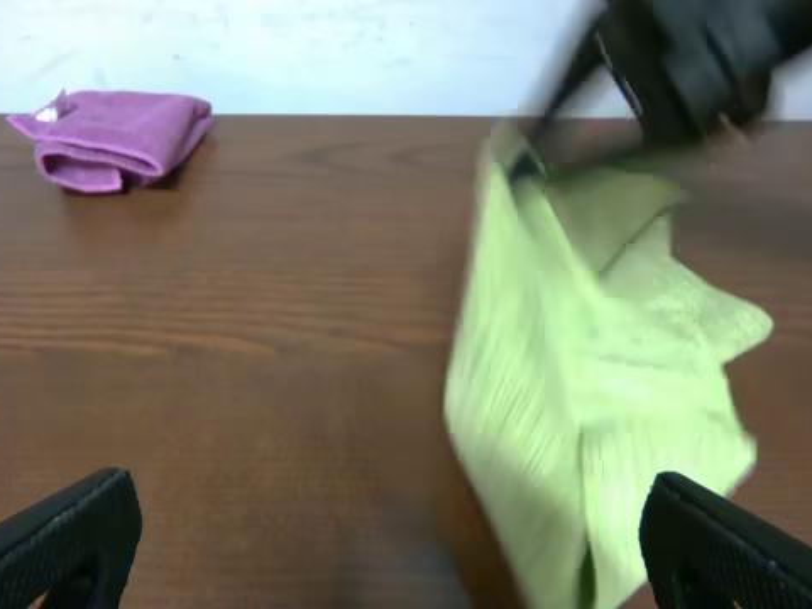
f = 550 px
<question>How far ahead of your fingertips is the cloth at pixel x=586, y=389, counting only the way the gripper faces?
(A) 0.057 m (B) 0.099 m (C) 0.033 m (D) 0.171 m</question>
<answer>(D)</answer>
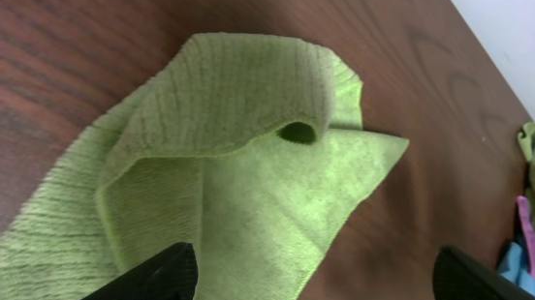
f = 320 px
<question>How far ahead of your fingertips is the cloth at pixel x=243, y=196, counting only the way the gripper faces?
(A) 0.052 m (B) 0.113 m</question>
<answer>(B)</answer>
